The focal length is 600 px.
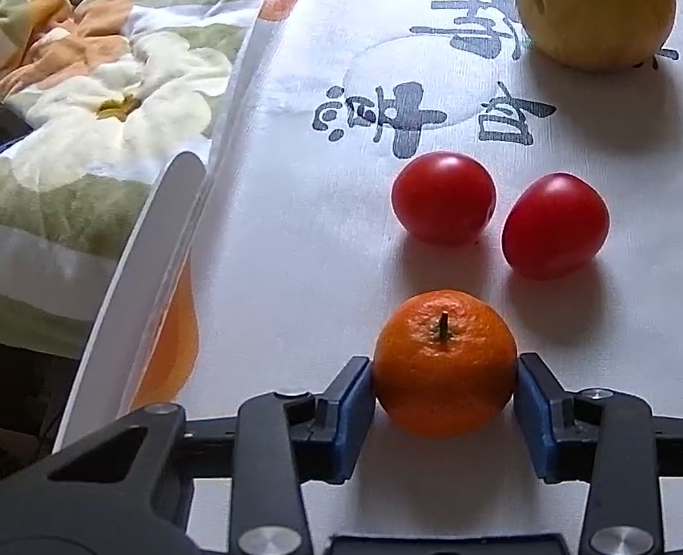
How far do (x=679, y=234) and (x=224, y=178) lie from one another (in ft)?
0.554

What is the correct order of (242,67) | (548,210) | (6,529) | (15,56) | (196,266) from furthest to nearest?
(15,56), (242,67), (196,266), (548,210), (6,529)

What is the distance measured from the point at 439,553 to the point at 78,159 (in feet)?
1.875

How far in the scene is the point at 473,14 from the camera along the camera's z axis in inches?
10.83

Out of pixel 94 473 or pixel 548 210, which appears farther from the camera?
pixel 548 210

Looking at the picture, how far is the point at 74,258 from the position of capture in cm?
51.2

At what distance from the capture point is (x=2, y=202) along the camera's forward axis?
1.763ft

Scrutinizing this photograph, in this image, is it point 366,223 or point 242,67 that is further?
point 242,67

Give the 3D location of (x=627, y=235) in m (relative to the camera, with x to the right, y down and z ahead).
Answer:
(0.096, -0.014, 0.186)

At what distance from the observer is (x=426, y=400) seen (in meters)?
0.135

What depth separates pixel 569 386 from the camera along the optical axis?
160 millimetres

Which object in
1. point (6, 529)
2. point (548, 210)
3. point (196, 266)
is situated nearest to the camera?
point (6, 529)

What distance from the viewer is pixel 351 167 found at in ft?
0.735

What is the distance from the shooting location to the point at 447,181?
0.181 meters

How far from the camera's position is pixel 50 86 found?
2.195ft

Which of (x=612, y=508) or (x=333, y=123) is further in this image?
(x=333, y=123)

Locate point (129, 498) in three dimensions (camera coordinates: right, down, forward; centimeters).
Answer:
(-3.0, 3.0, 7.4)

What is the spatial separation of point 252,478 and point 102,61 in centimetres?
73.7

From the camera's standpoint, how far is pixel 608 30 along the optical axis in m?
0.209

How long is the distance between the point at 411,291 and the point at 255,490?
0.386ft

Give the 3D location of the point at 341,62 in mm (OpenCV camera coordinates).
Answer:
(-2, -99, 265)

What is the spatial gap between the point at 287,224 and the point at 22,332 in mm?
503

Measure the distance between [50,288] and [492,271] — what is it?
1.556ft
